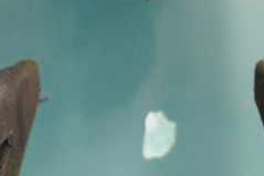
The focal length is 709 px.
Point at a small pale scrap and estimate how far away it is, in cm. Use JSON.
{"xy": [158, 134], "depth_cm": 27.3}
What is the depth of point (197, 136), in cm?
27.3
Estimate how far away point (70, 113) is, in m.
0.276
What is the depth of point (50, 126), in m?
0.274
